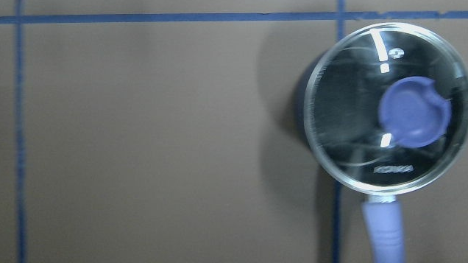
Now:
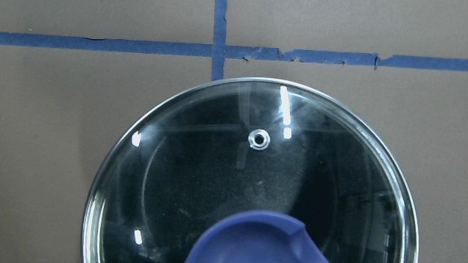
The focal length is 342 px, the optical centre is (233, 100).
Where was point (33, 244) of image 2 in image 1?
[237, 139]
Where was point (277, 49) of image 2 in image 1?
[375, 12]
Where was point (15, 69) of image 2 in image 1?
[218, 35]
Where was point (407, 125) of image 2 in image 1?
[458, 54]
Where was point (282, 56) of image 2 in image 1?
[378, 16]
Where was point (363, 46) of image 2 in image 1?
[429, 7]
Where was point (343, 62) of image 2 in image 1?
[417, 18]
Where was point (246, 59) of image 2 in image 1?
[356, 19]
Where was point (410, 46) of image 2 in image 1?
[458, 4]
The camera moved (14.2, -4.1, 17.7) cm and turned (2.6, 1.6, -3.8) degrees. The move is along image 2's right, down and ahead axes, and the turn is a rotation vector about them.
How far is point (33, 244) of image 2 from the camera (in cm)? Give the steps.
Same point in image 1: (237, 139)
Lens distortion: small
Without the rotation = (237, 139) rotated by (-2.6, -1.6, 3.8) degrees = (224, 155)
Disparity in x = 224 - 33 = 191 px
Pixels from centre = 224 - 233 = -9 px
Depth = (focal length * move right - pixels from centre * move ahead) / disparity = (342 * 14.2 - (-9) * 17.7) / 191 = (4856.4 - (-159.3)) / 191 = 5015.7 / 191 = 26.3 cm
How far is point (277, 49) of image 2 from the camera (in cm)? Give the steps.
Same point in image 1: (375, 12)
Lens distortion: small
Without the rotation = (375, 12) rotated by (-2.6, -1.6, 3.8) degrees = (367, 38)
Disparity in x = 367 - 277 = 90 px
Pixels from centre = 367 - 233 = 134 px
Depth = (focal length * move right - pixels from centre * move ahead) / disparity = (342 * 14.2 - 134 * 17.7) / 90 = (4856.4 - 2371.8) / 90 = 2484.6 / 90 = 27.6 cm
